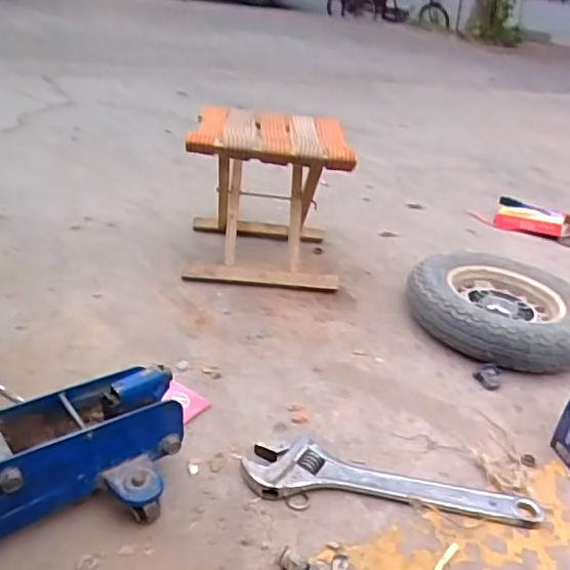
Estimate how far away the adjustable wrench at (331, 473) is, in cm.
75.2
